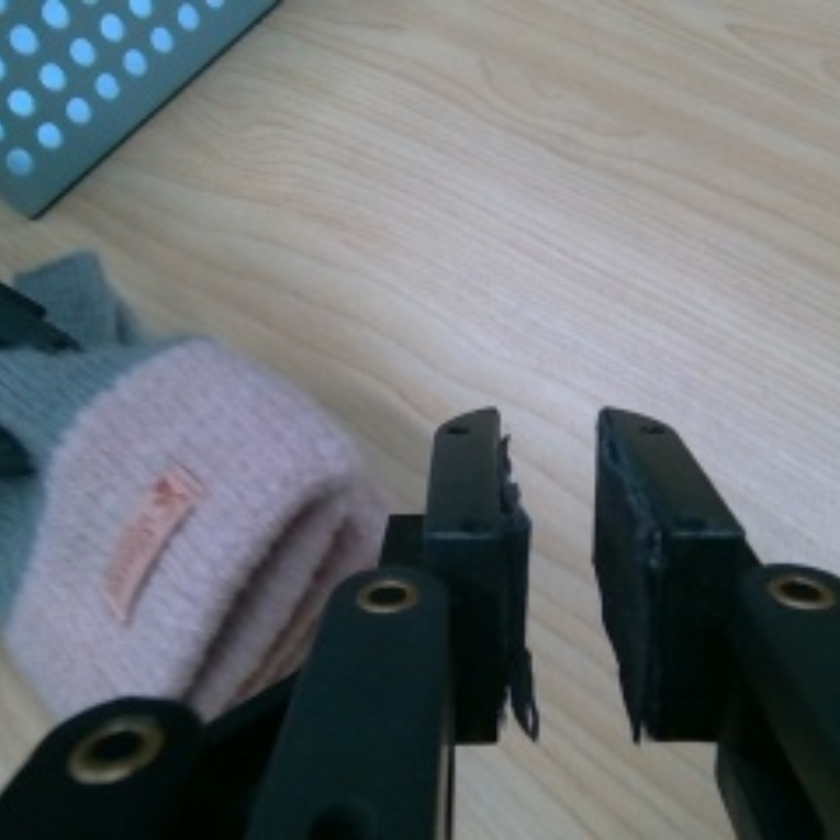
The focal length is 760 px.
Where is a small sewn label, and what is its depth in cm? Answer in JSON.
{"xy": [169, 498], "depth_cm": 15.0}
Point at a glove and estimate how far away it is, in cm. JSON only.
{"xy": [155, 558], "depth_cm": 14.7}
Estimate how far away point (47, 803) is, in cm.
5.1
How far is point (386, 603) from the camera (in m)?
0.072
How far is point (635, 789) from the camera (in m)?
0.172
